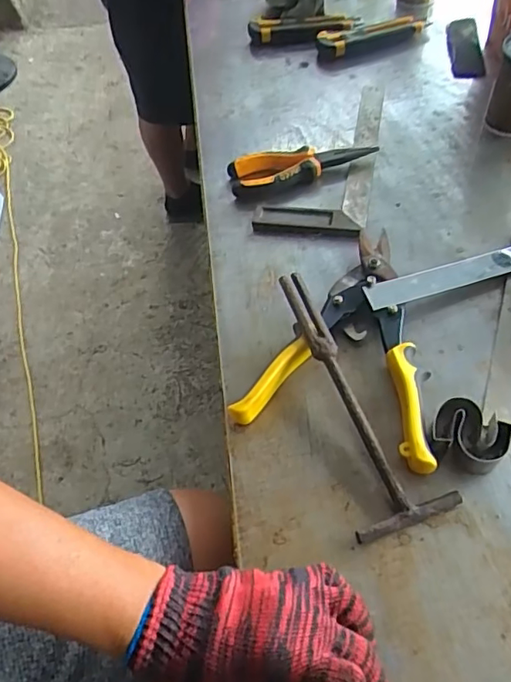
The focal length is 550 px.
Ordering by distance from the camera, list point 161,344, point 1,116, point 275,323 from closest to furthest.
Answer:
point 275,323
point 161,344
point 1,116

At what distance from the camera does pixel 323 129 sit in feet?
2.133

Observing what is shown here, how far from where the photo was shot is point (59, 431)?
1.318 m

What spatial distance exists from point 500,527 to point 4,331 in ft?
4.747

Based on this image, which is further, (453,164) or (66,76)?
(66,76)

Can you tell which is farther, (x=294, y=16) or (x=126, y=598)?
(x=294, y=16)

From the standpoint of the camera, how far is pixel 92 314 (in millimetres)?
1512

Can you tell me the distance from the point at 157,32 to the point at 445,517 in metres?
1.074

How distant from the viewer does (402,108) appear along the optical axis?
0.659 m

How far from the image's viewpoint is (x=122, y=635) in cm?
31.6

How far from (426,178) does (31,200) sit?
155.1cm

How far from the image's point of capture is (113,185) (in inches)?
71.03

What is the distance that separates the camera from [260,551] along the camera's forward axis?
39.2cm

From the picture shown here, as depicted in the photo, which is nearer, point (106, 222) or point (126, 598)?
point (126, 598)

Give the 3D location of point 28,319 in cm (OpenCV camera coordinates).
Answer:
(-62.5, -5.9, 152.9)

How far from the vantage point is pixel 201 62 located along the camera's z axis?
833 millimetres

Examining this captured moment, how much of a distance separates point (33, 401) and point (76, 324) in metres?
0.238

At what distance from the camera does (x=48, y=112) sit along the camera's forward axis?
2.112 meters

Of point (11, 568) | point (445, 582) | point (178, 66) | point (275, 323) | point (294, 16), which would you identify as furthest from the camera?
point (178, 66)

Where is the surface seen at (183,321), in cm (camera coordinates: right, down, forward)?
(-19.0, -5.0, 145.2)

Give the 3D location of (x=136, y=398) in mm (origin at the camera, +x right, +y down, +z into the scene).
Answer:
(-291, 140, 1347)

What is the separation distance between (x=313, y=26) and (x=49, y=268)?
3.709ft

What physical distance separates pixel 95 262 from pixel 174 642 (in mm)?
1436
